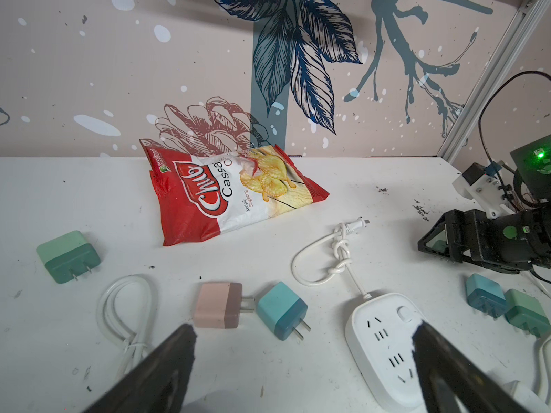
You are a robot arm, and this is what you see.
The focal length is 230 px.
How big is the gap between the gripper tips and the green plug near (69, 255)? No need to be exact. 0.31 meters
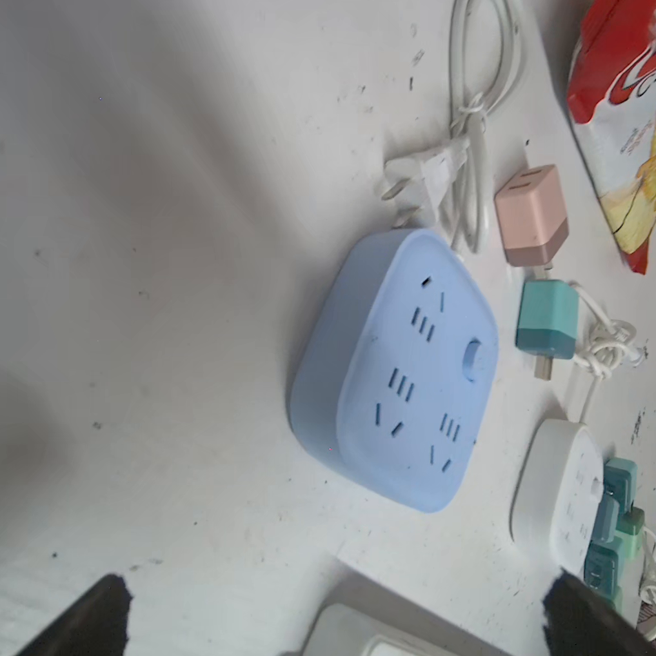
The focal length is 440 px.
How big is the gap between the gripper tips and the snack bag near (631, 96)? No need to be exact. 0.40 meters
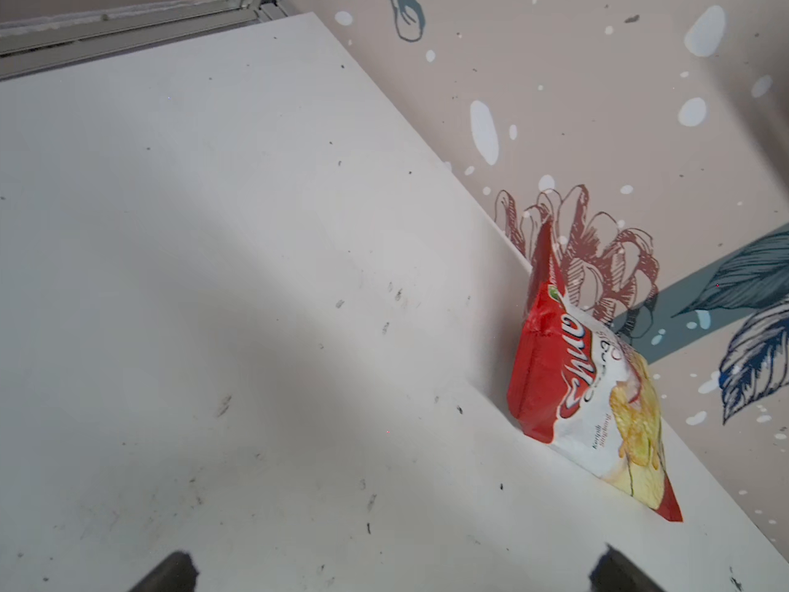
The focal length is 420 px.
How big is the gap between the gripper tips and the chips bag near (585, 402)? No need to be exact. 0.34 meters
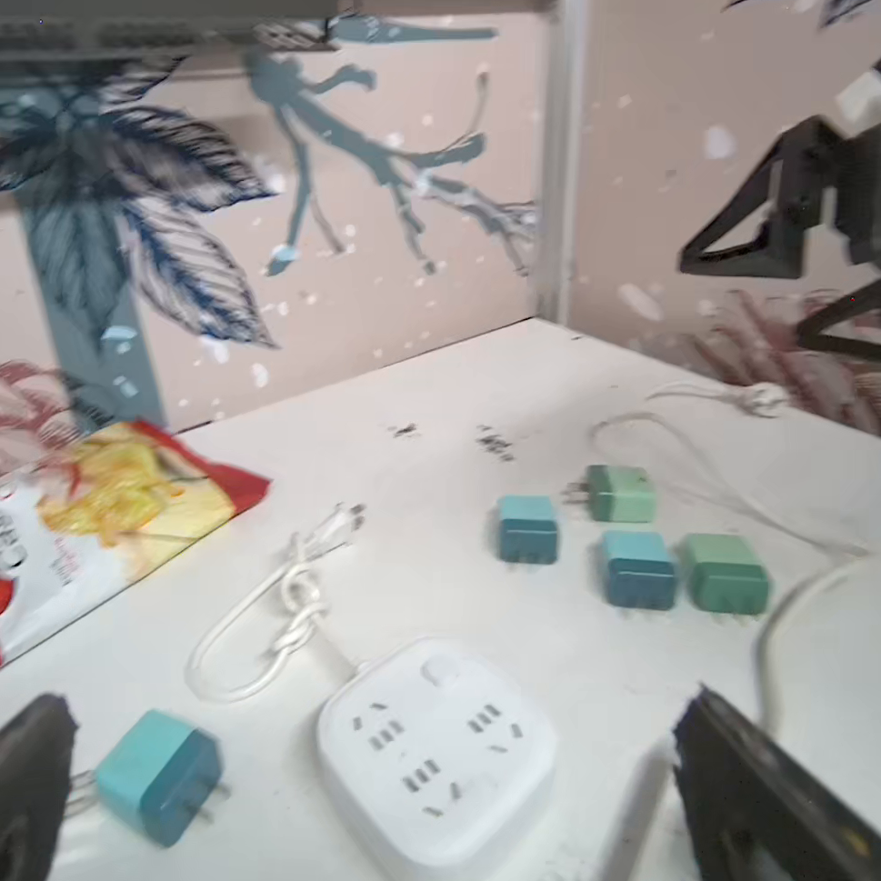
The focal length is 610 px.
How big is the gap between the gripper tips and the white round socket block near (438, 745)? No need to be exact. 0.23 meters
